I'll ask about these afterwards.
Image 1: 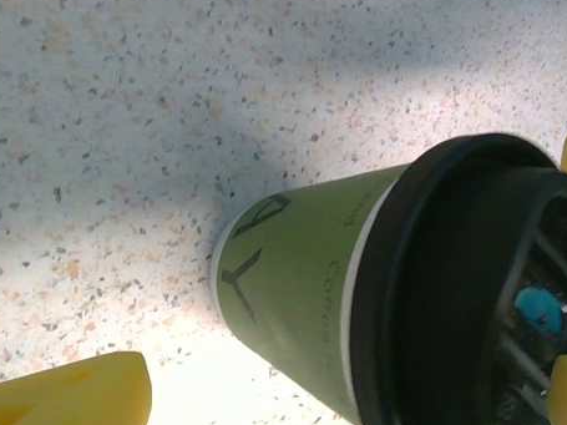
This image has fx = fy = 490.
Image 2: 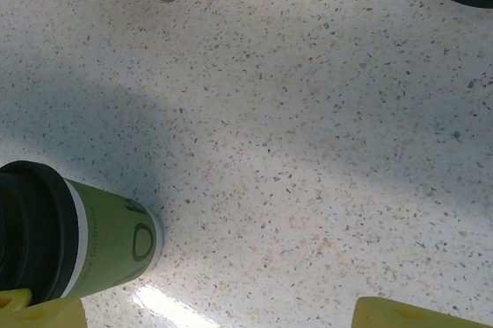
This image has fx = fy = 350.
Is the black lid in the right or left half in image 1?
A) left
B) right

B

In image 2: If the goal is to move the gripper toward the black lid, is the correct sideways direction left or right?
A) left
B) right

A

